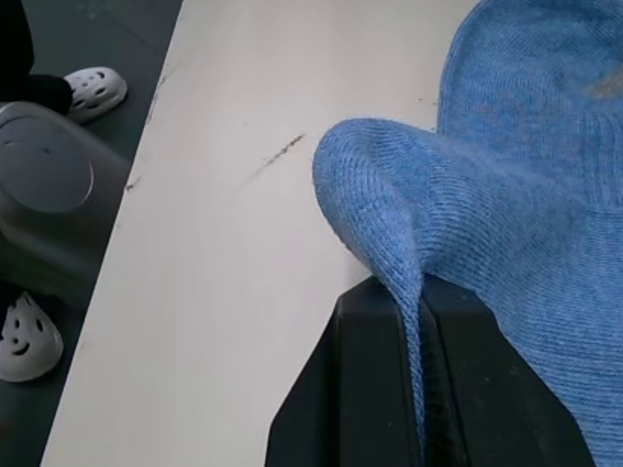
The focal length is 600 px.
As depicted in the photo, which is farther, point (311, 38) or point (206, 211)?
point (311, 38)

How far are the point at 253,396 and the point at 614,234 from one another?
9.6cm

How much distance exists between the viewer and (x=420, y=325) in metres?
0.079

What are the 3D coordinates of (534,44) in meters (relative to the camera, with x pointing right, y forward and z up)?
(0.070, 0.181, 0.059)

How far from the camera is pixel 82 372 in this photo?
14.0 centimetres

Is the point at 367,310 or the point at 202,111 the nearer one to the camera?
the point at 367,310

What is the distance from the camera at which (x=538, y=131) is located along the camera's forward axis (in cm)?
16.3

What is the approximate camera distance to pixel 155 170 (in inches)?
6.62

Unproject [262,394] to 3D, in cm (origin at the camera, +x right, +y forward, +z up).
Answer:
(-1.1, 13.5, -3.7)

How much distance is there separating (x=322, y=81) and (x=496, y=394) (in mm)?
136

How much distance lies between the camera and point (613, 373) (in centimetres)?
11.9

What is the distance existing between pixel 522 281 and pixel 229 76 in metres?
0.111

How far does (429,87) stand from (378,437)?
0.458 ft

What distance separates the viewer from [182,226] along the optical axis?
159 mm

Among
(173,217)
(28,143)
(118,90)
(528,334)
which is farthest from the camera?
(118,90)

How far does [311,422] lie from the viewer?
0.066 m

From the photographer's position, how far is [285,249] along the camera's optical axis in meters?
0.154

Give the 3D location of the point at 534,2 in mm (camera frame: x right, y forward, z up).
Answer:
(71, 184, 74)

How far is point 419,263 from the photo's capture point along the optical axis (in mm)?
88

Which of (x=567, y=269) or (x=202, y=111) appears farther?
(x=202, y=111)

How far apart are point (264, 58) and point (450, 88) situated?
2.35 inches

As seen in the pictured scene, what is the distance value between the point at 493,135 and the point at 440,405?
113mm

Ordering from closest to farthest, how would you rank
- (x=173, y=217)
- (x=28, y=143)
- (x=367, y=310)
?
(x=367, y=310), (x=173, y=217), (x=28, y=143)
